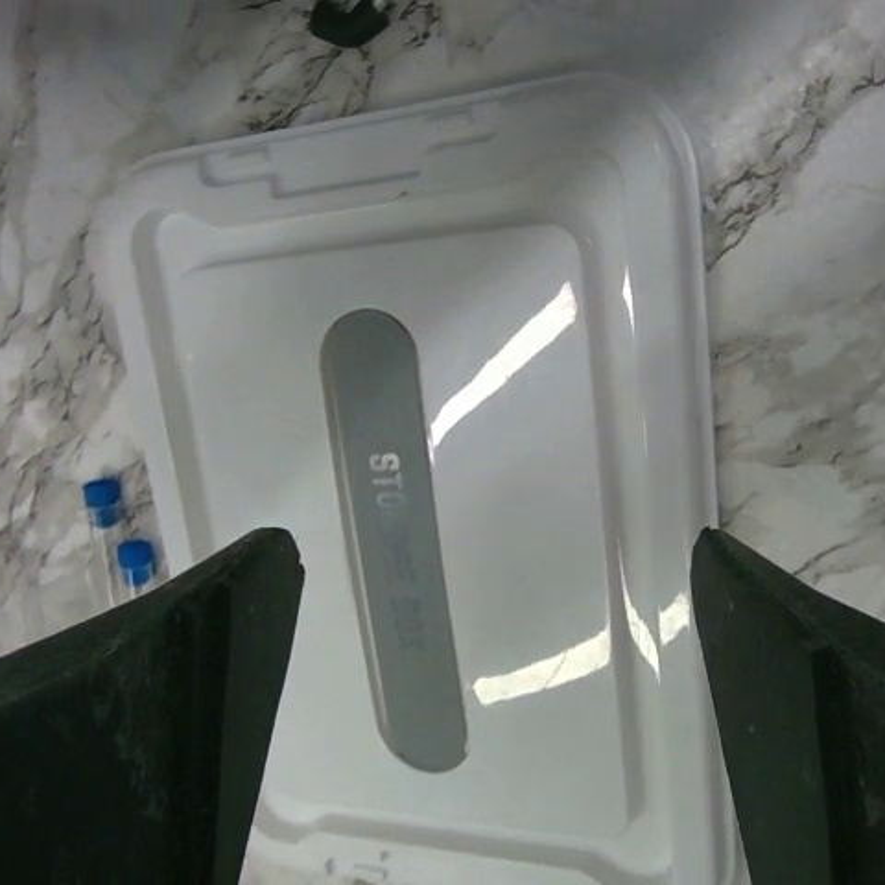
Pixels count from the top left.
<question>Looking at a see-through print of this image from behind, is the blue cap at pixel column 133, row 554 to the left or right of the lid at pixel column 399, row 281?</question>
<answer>right</answer>
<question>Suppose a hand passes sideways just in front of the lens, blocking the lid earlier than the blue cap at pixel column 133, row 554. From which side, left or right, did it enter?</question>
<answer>right</answer>
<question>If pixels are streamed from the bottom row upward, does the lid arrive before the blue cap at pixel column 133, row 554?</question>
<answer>no</answer>
